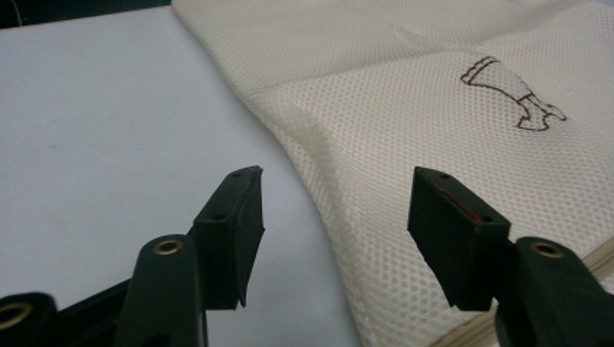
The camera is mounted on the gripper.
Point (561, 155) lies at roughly 21 centimetres from the camera.
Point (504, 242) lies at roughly 7 centimetres from the camera.
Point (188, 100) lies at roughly 23 centimetres from the camera.
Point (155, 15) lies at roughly 31 centimetres from the camera.
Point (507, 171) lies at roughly 20 centimetres from the camera.
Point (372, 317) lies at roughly 13 centimetres from the camera.
